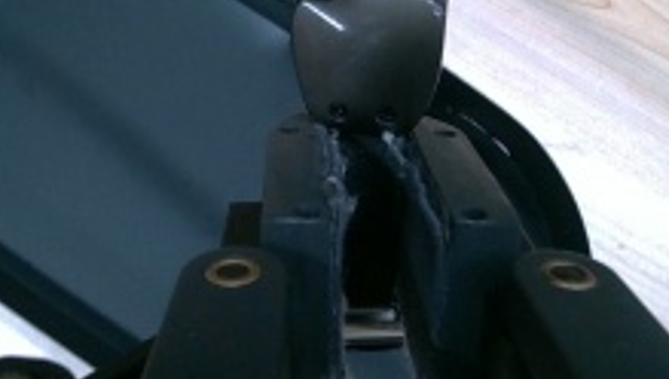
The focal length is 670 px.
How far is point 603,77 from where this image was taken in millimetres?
278

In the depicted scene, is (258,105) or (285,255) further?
(258,105)

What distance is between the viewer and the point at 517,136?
24.7 cm

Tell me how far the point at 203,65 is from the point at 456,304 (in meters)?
0.205

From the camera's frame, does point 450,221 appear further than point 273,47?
No

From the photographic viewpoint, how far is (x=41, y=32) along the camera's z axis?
0.260 metres

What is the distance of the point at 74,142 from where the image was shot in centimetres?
25.7

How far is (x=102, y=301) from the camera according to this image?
253 millimetres

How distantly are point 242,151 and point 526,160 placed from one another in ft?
0.359

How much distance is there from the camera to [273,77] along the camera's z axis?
10.40 inches

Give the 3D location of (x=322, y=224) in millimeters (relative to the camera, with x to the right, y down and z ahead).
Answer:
(-2, 4, 78)

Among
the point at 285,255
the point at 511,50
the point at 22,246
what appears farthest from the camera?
the point at 511,50

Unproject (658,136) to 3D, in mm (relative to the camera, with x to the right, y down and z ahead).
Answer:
(133, -22, 277)

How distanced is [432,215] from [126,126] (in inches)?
7.93

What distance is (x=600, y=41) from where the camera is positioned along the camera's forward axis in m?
0.280

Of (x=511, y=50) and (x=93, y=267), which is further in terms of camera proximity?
(x=511, y=50)

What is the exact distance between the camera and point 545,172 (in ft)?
0.810

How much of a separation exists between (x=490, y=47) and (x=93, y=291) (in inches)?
7.34

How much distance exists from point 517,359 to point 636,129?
0.762 ft

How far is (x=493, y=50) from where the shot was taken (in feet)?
0.905

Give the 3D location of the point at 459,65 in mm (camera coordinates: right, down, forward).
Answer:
(51, -51, 274)

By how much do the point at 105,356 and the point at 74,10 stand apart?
13.7 centimetres

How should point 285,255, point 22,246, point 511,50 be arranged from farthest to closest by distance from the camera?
point 511,50
point 22,246
point 285,255
